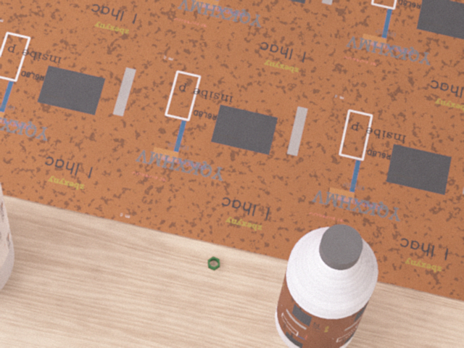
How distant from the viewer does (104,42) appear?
2.131 metres

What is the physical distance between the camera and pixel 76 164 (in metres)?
2.053

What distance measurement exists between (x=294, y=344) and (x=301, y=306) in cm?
8.4

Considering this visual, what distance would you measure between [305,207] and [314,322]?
925mm

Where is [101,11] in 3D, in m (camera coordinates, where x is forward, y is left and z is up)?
(2.151, 0.187, 0.231)

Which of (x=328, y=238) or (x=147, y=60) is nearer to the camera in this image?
(x=328, y=238)

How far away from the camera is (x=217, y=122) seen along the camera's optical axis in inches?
82.33

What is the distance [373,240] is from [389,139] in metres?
0.153

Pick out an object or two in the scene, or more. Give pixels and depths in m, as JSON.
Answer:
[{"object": "bottle", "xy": [325, 288], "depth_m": 1.084}]

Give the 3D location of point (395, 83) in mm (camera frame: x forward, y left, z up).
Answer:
(2132, -231, 128)

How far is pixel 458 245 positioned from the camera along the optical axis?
2.038 metres

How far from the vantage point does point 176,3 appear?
7.099 ft

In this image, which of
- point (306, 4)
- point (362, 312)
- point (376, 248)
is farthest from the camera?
point (306, 4)

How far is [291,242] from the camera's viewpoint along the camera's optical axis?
202.5 centimetres

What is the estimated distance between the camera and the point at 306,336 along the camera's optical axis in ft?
3.798

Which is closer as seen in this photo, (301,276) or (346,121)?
(301,276)

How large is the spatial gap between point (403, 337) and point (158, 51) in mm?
997

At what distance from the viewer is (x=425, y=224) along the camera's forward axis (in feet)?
6.717
